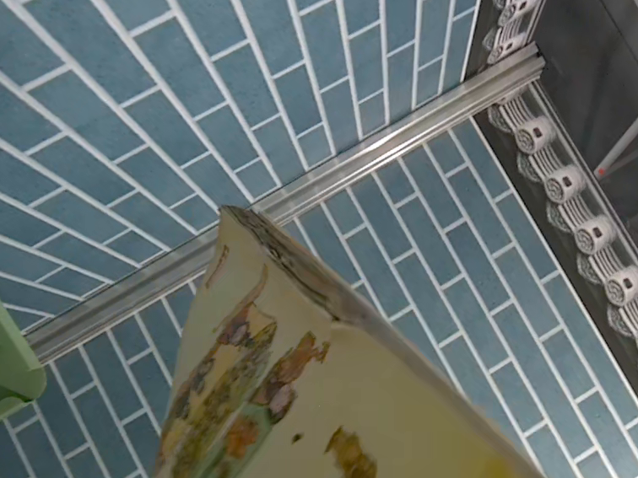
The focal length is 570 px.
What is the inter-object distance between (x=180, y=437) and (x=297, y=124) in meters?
0.537

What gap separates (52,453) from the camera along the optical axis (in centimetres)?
79.3

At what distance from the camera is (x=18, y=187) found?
1.866ft

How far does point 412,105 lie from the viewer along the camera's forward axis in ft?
2.591

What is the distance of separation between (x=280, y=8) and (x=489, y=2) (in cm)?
27.0

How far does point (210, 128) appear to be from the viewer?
625mm

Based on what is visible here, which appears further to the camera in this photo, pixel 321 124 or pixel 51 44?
pixel 321 124

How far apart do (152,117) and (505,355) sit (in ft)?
1.599

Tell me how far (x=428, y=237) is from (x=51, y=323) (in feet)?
1.644

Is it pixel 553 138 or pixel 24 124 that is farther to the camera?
pixel 553 138

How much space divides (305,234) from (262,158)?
0.424ft

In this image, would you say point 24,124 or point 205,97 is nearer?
point 24,124

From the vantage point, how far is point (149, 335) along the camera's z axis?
0.812 m

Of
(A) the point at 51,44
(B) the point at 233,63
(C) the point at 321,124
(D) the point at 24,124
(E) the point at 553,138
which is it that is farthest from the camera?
(E) the point at 553,138

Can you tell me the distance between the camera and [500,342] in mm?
730

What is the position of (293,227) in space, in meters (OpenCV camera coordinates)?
(-0.028, -0.009, 0.818)

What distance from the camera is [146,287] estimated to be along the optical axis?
81.4cm

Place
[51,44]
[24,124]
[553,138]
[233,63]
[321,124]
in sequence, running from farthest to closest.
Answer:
1. [553,138]
2. [321,124]
3. [233,63]
4. [24,124]
5. [51,44]

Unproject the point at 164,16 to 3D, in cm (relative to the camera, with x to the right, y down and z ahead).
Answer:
(-10.5, -14.8, 47.7)

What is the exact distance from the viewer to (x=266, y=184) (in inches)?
30.75

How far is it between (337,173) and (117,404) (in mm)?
406

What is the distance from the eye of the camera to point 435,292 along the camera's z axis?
0.762 meters

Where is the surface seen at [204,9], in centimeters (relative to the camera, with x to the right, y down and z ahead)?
(-7.9, -15.7, 48.6)
